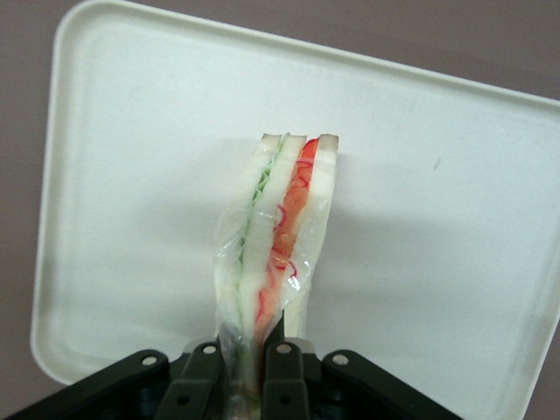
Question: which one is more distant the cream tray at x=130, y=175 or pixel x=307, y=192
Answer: The cream tray at x=130, y=175 is more distant.

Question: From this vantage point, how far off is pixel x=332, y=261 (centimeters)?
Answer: Depth: 25.2 centimeters.

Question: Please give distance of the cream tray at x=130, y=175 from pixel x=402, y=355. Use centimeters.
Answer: 24.7 centimeters

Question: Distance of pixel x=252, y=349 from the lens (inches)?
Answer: Around 4.7 inches.

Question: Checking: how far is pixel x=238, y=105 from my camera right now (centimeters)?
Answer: Approximately 23.0 centimeters.

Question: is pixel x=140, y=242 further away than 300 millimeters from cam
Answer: No.

